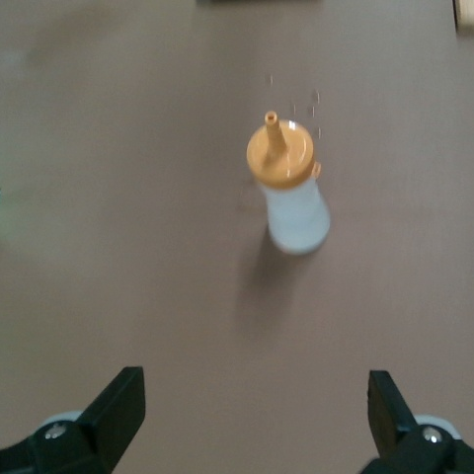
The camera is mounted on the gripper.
the bottle relative to gripper: 1 inch to the right / 4 inches up / 7 inches forward.
